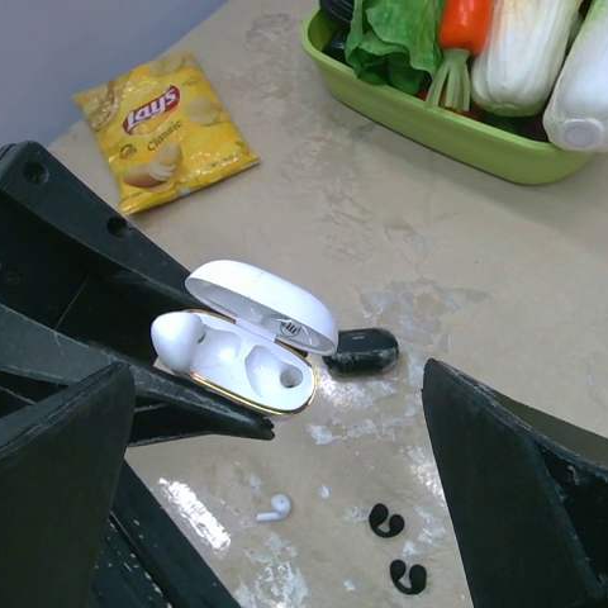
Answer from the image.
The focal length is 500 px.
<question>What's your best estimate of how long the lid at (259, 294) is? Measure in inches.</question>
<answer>1.9 inches</answer>
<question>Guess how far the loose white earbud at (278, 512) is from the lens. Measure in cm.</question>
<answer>40.5 centimeters</answer>
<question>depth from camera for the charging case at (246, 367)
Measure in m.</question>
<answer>0.161 meters</answer>
